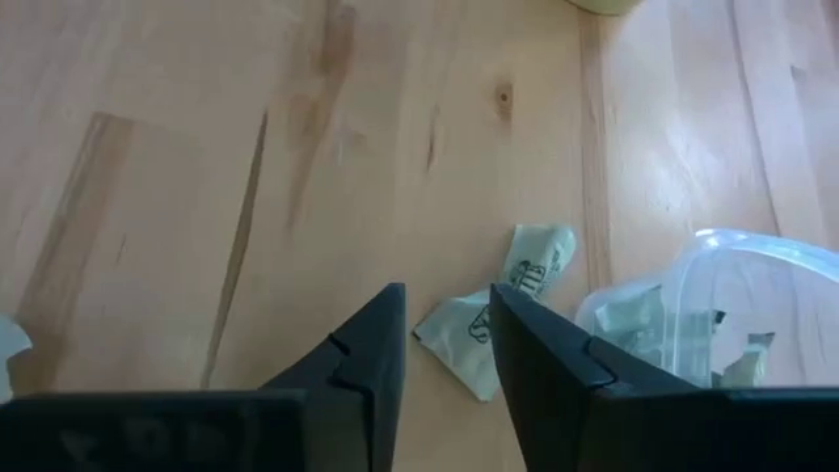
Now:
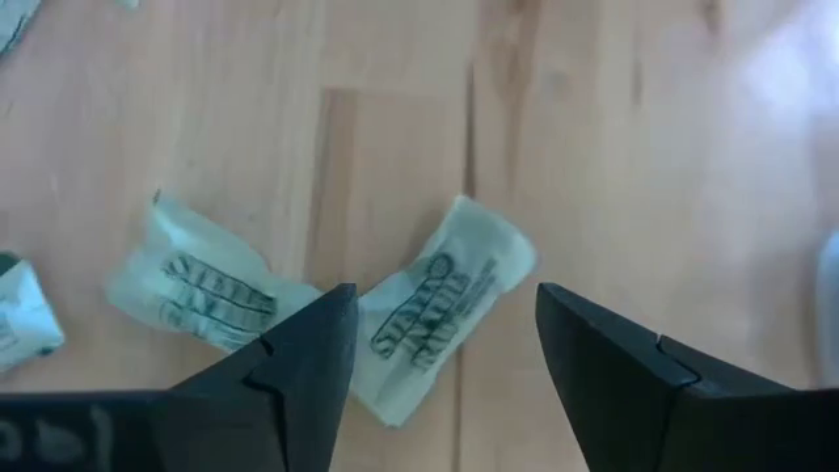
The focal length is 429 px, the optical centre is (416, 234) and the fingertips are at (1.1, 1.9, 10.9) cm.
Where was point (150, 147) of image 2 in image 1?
out of view
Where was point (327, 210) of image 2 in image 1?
[69, 240]
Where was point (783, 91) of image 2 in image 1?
[560, 175]
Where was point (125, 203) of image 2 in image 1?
out of view
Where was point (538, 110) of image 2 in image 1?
[329, 164]
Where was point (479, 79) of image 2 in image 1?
[272, 128]
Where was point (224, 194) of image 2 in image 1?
out of view
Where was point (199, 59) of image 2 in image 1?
out of view
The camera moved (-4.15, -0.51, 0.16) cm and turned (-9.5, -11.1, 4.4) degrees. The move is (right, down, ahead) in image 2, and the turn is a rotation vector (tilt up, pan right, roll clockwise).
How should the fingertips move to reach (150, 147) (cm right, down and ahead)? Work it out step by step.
In image 1: out of view, so can't triangulate
Estimated depth ≈ 11.7 cm
Right of the camera = (x - centre x) · depth / focal length = (150 - 416) · 11.7 / 429 = -7.3 cm
Down from the camera = (y - centre y) · depth / focal length = (147 - 234) · 11.7 / 429 = -2.4 cm
From the fingertips = (right, down, depth) - fingertips = (-7.3, -2.4, 11.7) - (1.1, 1.9, 10.9) = (-8.4, -4.3, 0.8) cm
Would the fingertips close on that exact spot? no
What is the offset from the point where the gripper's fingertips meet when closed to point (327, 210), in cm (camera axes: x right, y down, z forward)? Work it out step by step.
In image 1: (69, 240)
Lens distortion: small
Without the rotation = (69, 240) rotated by (9.5, 11.1, -4.4) degrees = (186, 193)
Disparity in x = 186 - 327 = -141 px
Pixels from centre = 186 - 416 = -230 px
Depth = (focal length · move right - pixels from centre · move ahead) / disparity = (429 · (-4.15) - (-230) · 0.16) / (-141) = (-1780.35 - (-36.8)) / (-141) = -1743.55 / (-141) = 12.4 cm
Right of the camera = (x - centre x) · depth / focal length = (327 - 416) · 12.4 / 429 = -2.6 cm
Down from the camera = (y - centre y) · depth / focal length = (210 - 234) · 12.4 / 429 = -0.7 cm
From the fingertips = (right, down, depth) - fingertips = (-2.6, -0.7, 12.4) - (1.1, 1.9, 10.9) = (-3.7, -2.6, 1.5) cm
Would the fingertips close on that exact spot? no
